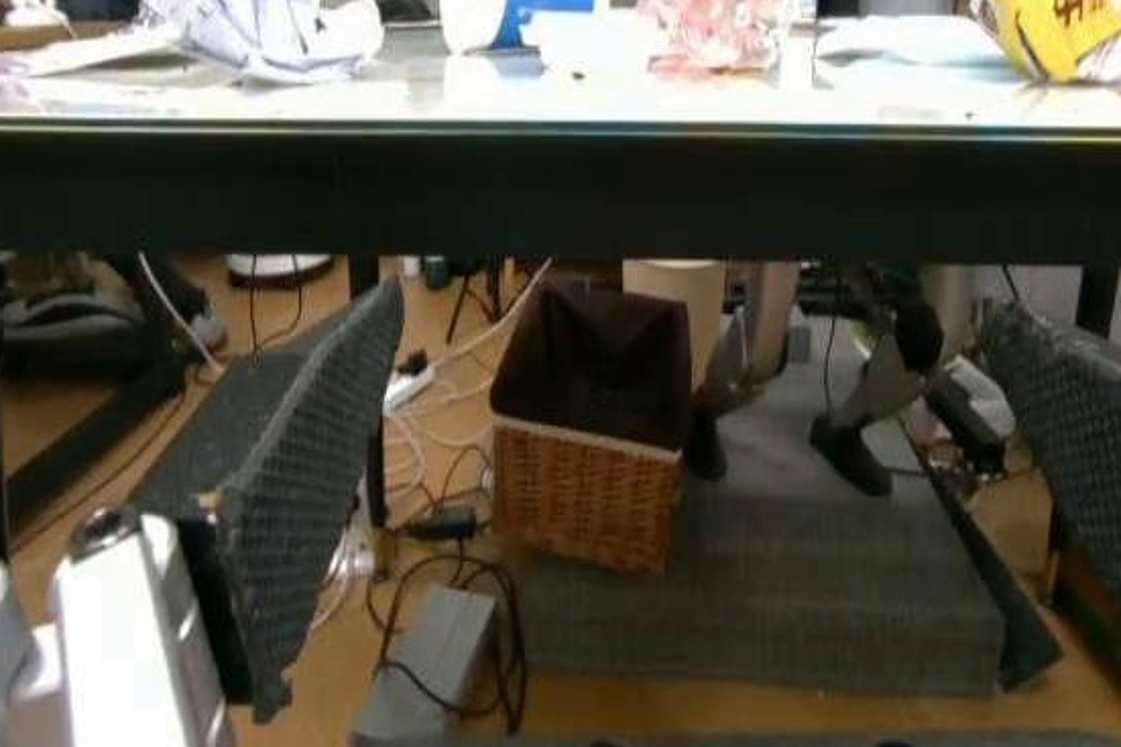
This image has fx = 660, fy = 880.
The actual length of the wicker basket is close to 11.4 inches.
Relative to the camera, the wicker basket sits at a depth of 42.2 inches.
